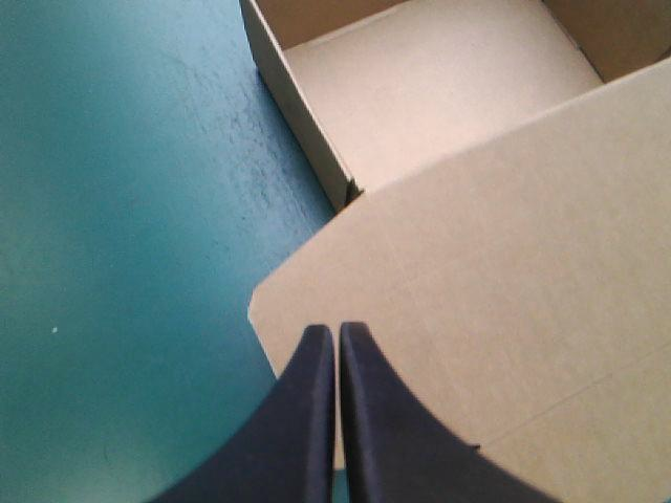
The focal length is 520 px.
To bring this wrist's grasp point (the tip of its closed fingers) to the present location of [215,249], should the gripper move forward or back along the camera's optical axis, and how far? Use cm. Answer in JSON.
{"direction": "forward", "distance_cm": 29.8}

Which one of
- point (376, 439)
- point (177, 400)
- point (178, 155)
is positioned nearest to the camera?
point (376, 439)

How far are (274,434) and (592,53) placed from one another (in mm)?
502

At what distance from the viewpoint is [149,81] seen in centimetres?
47.3

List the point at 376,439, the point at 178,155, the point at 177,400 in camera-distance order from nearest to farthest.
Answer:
the point at 376,439, the point at 177,400, the point at 178,155

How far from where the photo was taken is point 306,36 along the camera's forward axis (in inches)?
18.92

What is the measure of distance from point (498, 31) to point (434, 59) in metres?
0.068

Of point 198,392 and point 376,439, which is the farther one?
point 198,392

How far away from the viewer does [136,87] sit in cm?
47.1

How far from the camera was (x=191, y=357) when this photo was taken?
39.0 centimetres

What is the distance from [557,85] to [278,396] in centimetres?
46.4

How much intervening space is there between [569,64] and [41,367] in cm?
50.8

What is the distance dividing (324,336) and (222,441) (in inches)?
11.94

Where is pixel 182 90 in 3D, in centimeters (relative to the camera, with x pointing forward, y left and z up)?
(47.0, 13.4, 12.2)

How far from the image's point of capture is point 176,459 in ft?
1.203

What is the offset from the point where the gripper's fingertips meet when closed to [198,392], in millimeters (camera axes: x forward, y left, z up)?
(262, 99, -91)

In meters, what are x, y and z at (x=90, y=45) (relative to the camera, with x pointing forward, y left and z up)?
(0.487, 0.223, 0.168)

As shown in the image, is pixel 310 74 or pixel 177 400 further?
pixel 310 74

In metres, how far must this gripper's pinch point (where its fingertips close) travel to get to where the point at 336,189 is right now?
0.263

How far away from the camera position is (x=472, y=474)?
63 mm

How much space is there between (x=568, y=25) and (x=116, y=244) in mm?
446

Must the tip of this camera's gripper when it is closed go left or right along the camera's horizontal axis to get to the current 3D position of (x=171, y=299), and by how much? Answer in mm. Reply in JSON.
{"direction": "left", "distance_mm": 126}

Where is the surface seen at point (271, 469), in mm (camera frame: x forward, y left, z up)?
(65, 7, -30)

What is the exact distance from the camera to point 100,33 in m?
0.491

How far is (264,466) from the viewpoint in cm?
6.6

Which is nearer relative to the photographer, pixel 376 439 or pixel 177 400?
pixel 376 439

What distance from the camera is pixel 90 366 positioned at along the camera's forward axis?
38.8 cm
